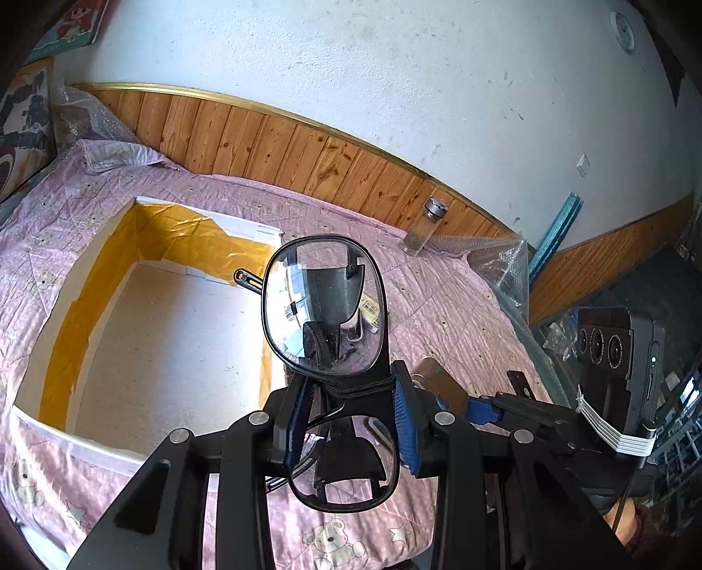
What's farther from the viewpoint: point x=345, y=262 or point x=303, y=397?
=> point x=345, y=262
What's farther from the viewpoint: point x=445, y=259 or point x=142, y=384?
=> point x=445, y=259
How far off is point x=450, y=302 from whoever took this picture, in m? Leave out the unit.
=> 0.707
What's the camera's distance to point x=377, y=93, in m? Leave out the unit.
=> 0.558
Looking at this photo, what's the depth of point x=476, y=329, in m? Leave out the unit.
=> 0.671
